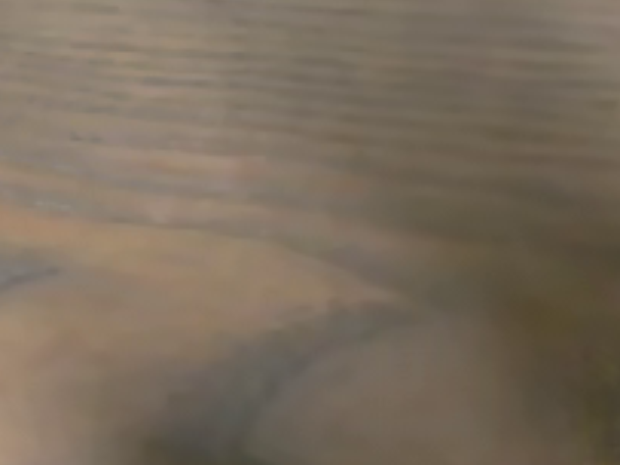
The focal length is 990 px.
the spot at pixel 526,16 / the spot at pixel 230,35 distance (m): 0.073
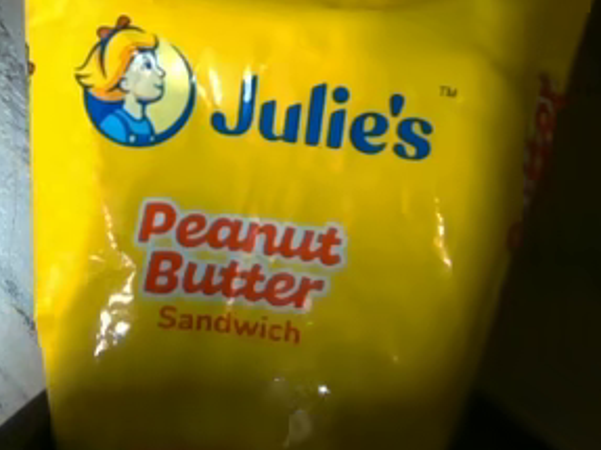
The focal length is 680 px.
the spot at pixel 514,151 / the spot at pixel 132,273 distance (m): 0.042
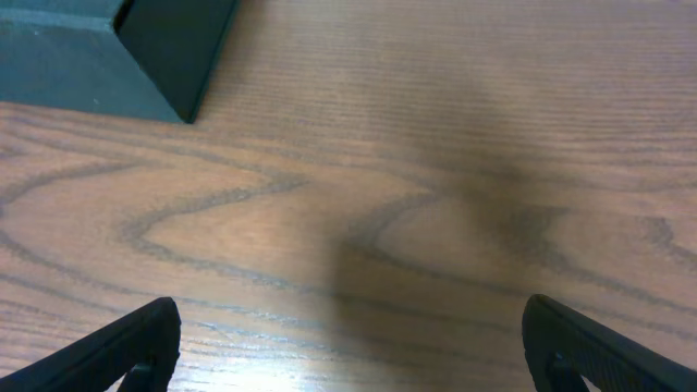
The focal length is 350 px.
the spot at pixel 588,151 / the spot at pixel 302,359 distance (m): 0.213
